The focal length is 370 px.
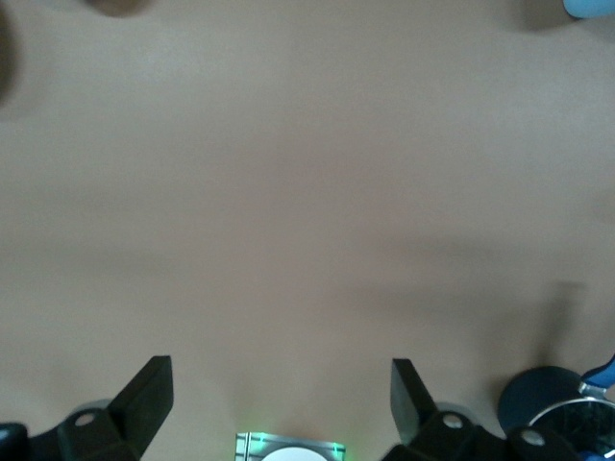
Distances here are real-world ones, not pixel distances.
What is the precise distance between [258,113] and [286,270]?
233mm

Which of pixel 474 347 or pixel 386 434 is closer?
pixel 474 347

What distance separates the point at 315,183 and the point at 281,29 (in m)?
0.21

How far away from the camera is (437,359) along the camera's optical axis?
605 mm

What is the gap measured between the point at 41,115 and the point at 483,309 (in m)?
0.72

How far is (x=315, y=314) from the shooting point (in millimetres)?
590

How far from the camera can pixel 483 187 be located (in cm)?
53.1

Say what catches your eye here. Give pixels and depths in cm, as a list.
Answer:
- table [281,370]: 61.9 cm

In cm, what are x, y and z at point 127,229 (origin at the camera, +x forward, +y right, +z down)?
(56.4, -27.8, -0.5)

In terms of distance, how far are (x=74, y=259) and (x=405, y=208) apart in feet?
1.70

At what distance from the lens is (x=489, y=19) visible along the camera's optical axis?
477mm

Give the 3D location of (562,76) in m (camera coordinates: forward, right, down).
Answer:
(0.491, 0.337, -0.208)

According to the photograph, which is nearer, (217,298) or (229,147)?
(229,147)

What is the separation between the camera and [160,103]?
514mm

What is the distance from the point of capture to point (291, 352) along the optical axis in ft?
2.00

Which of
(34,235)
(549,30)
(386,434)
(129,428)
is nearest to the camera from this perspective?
(129,428)

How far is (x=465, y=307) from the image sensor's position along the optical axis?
580mm

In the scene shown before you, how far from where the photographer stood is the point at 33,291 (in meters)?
0.60
